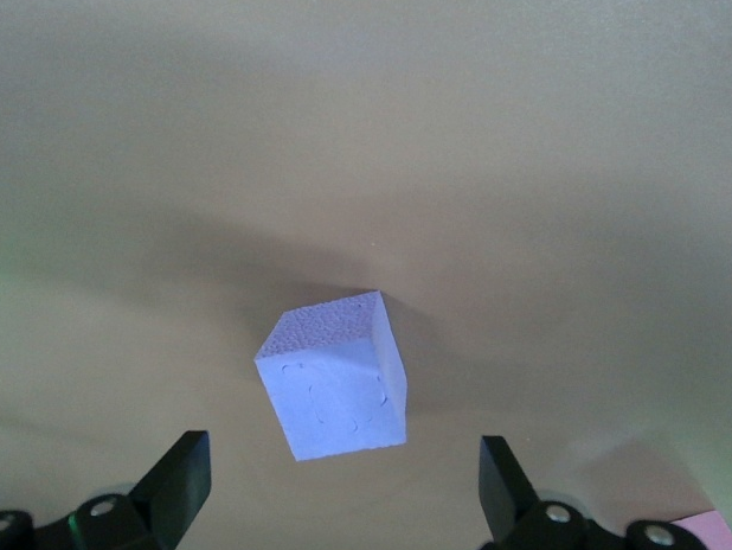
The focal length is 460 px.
Prompt: Depth of the purple foam cube at (335, 377) from the viewer? Tell me briefly.
Response: 8.5 inches.

Prompt: So how much further back is the spot at pixel (652, 460) than the spot at pixel (211, 160), then? Tell me briefly.
Response: About 3.0 inches further away.

Prompt: Looking at this photo, what's the depth of the spot at pixel (495, 419)? Tell me briefly.
Response: 11.9 inches from the camera.

Prompt: Could you estimate how far the spot at pixel (43, 183) is from the camera? Tell me briefly.
Response: The camera is 9.8 inches from the spot at pixel (43, 183).

Prompt: How far is the spot at pixel (196, 248) from where the picture was taken? Tell me briefly.
Response: Close to 10.2 inches.

Prompt: Could you estimate how far the spot at pixel (462, 59) is from the camera? Tell me briefly.
Response: I'd say 7.9 inches.

Prompt: how far apart the spot at pixel (495, 419) and the purple foam cube at (335, 377)
Tell me briefly.
Response: About 5.5 inches apart.

